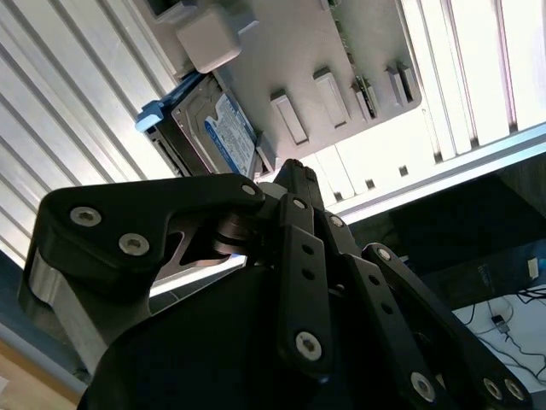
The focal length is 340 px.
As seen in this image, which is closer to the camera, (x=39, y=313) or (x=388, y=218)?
(x=39, y=313)

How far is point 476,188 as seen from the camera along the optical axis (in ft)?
4.089

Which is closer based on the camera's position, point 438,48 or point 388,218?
point 438,48

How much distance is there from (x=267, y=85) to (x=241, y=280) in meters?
0.282

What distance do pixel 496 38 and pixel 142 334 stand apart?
382 millimetres

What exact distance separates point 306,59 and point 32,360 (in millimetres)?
719

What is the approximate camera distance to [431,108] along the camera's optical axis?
34.7cm

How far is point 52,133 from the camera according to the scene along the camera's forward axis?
1.229 ft

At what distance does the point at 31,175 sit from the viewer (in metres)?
0.401

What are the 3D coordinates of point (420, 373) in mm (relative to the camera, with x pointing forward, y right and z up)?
(68, 30, -35)

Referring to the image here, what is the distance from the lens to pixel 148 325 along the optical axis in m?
0.064

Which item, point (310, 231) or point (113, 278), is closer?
point (113, 278)

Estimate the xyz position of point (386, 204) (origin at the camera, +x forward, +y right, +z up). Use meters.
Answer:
(0.411, 0.139, -0.002)

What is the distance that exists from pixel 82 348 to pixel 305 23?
0.310 meters

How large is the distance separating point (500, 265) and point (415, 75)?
0.979 m

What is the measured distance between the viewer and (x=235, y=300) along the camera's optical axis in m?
0.077

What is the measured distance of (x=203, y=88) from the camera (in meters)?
0.265

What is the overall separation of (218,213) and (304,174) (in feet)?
0.194

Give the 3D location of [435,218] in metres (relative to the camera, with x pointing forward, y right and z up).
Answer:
(1.245, 0.605, -0.056)

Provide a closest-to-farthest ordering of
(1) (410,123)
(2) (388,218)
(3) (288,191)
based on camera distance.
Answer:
(3) (288,191) → (1) (410,123) → (2) (388,218)

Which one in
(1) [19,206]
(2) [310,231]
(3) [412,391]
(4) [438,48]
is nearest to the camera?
(3) [412,391]

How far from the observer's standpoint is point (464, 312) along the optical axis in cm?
155.8

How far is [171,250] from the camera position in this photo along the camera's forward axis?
0.328ft
